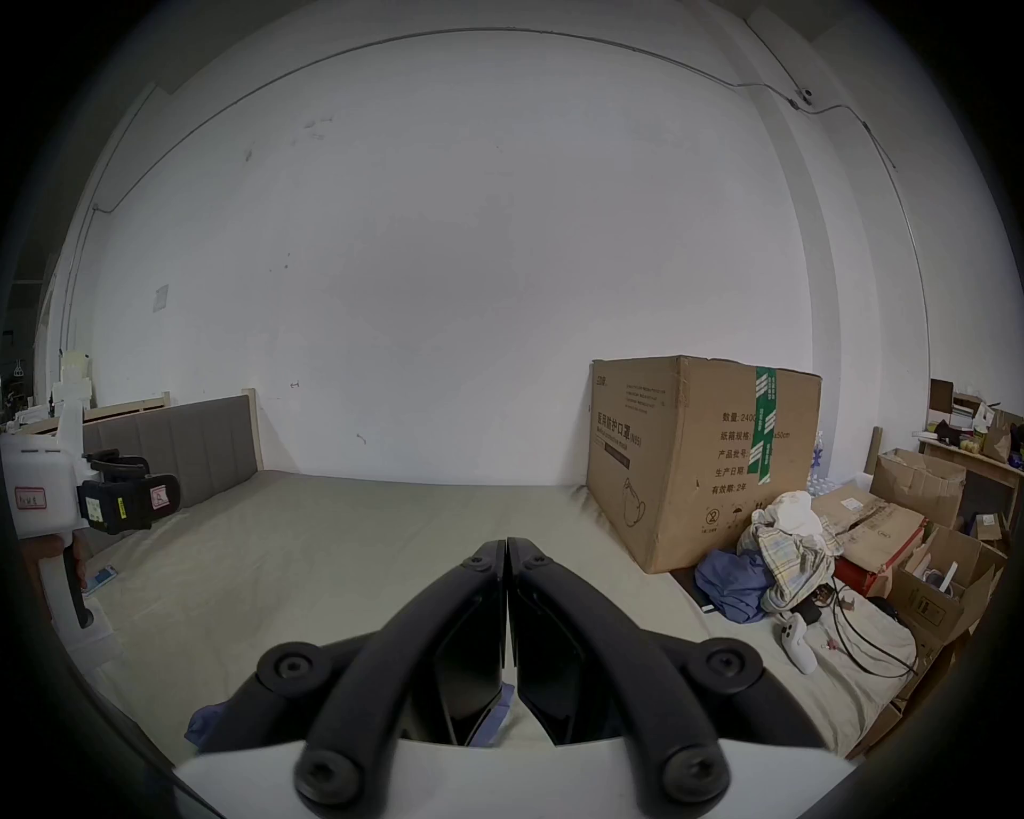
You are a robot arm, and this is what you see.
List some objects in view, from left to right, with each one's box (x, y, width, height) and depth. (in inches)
large brown cardboard box: [587, 356, 234, 217]; 21.9 in
blue cloth: [695, 550, 80, 73]; 17.1 in

